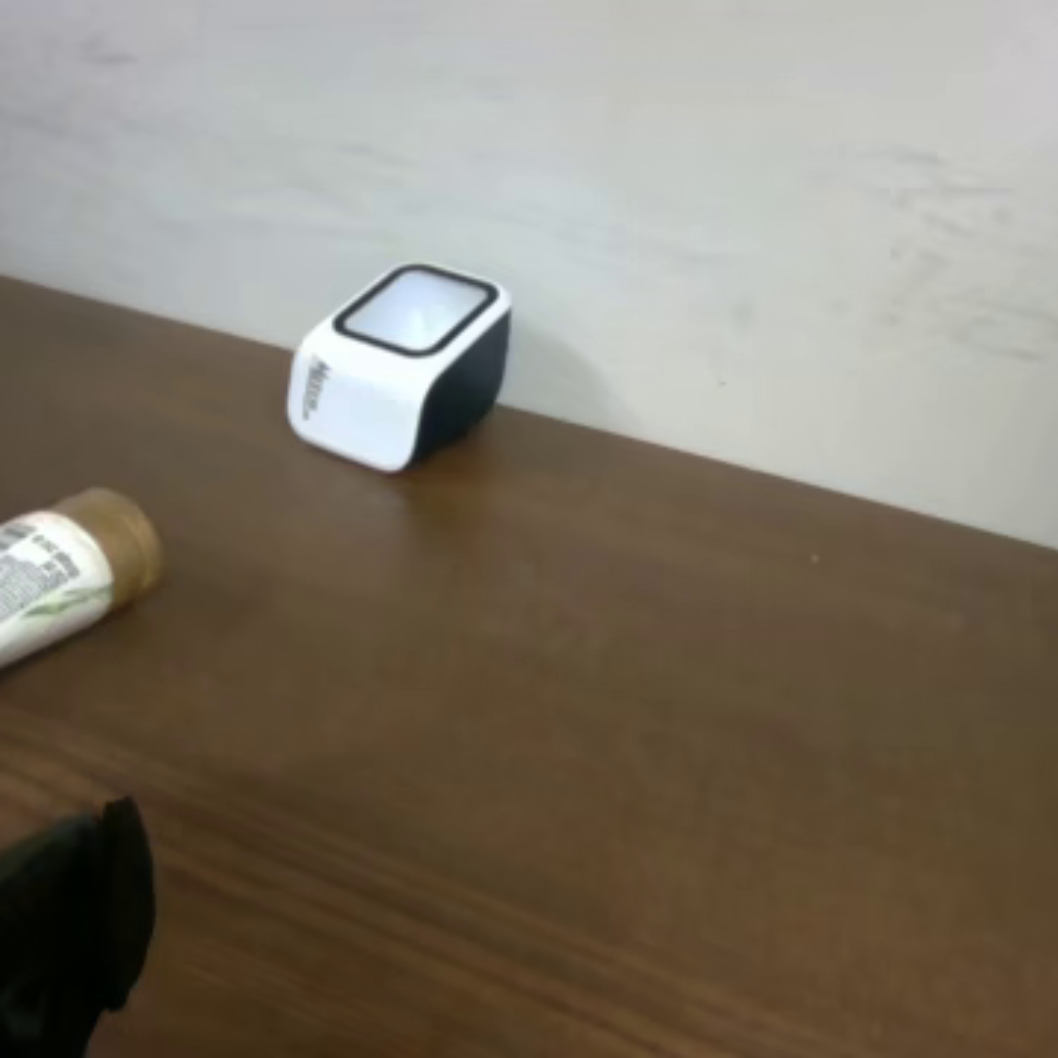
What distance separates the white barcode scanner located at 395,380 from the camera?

about 526 millimeters

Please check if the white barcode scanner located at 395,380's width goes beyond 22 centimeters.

no

